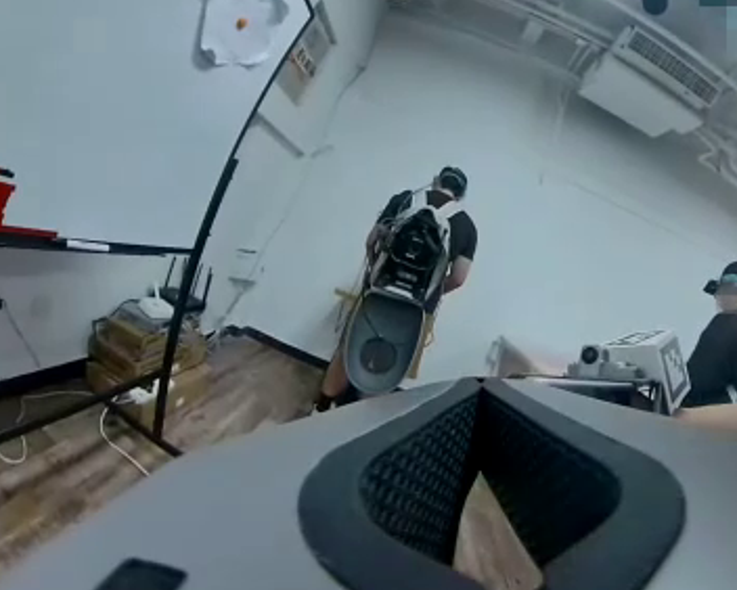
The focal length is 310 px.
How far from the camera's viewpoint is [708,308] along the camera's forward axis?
1933 mm

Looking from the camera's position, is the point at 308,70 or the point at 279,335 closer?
the point at 308,70

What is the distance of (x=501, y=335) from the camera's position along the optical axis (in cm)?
229.9

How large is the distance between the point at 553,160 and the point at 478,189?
0.71 m

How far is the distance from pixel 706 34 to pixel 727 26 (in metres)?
0.18

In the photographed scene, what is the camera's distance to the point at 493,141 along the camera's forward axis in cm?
212.3

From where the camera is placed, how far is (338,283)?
7.983 ft

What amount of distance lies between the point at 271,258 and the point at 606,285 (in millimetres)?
2690

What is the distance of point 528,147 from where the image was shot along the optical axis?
81.90 inches

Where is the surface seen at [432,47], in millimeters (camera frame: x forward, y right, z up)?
(2106, 407, 2057)

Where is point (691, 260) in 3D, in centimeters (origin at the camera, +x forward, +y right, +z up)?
(191.8, 291.1, 16.5)

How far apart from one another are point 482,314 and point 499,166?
1.18 meters

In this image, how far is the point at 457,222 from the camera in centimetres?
151.3

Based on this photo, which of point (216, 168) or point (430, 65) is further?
point (430, 65)

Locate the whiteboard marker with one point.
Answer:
(70, 243)

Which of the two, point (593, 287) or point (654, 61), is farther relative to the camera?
point (593, 287)

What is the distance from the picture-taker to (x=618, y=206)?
78.78 inches

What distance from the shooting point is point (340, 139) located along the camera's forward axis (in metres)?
2.32
